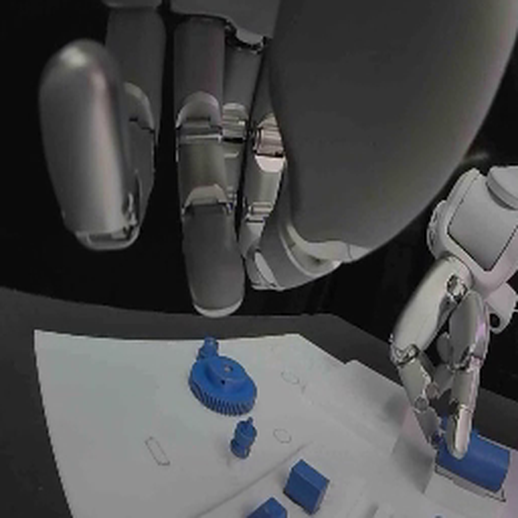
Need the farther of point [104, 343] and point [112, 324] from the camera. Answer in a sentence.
My answer is point [112, 324].
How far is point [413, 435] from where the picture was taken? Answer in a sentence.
The depth is 259 millimeters.
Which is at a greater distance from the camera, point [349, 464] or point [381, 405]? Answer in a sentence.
The more distant is point [381, 405].
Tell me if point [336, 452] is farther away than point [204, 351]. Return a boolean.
False
